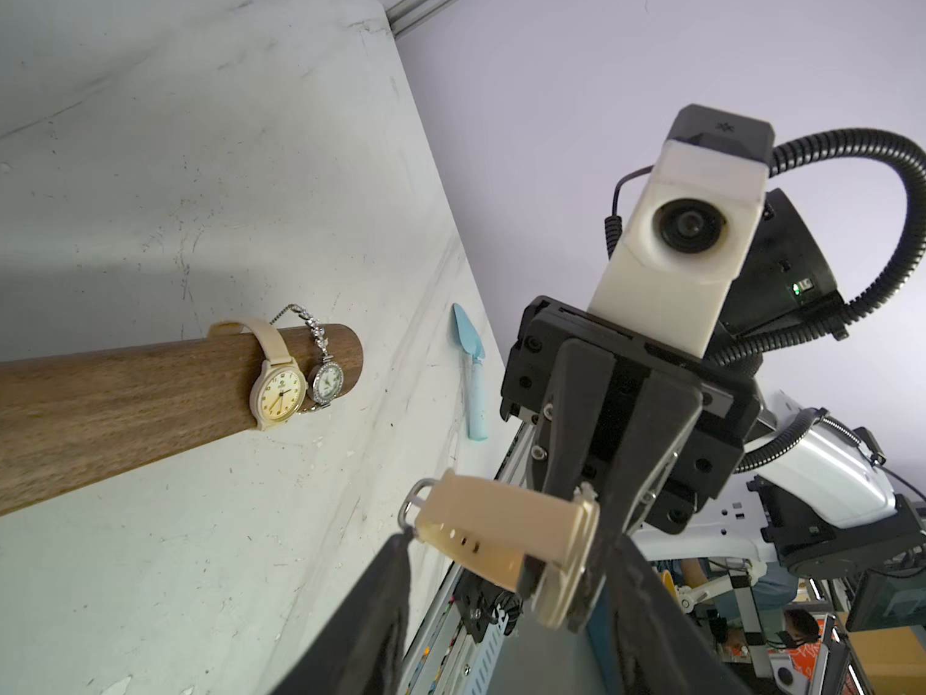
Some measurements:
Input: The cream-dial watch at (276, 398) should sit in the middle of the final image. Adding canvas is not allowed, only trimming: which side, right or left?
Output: Right
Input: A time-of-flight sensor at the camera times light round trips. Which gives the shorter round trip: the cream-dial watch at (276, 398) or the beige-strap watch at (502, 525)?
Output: The beige-strap watch
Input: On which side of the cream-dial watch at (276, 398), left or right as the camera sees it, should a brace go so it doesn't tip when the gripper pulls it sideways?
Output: Right
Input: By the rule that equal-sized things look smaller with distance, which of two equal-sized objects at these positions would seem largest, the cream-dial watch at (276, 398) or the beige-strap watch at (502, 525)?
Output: The beige-strap watch
